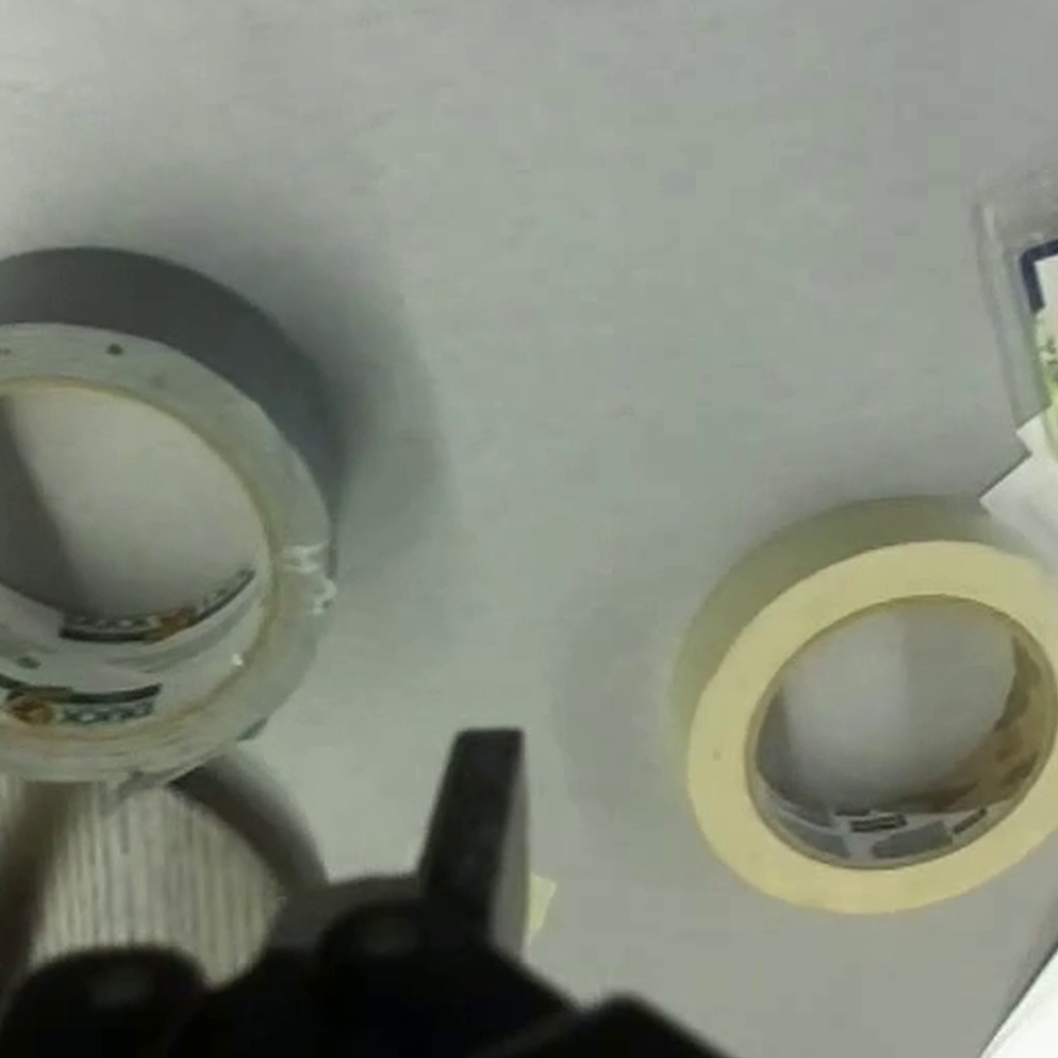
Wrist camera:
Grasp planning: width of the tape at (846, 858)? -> 108 millimetres
